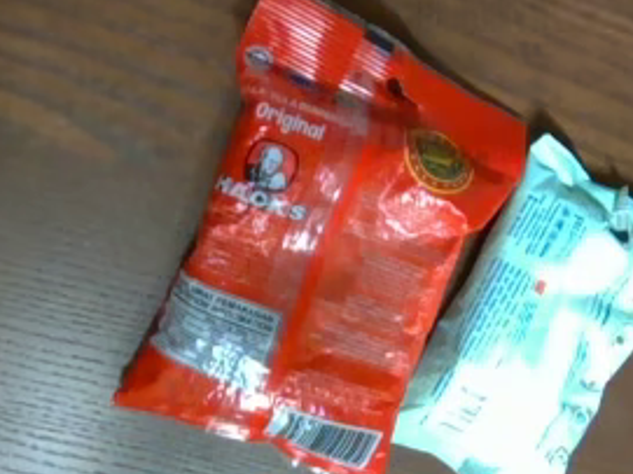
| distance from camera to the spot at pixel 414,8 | 0.295m |
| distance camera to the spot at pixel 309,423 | 0.276m |
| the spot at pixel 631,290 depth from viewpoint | 0.296m |
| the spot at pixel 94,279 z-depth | 0.290m |
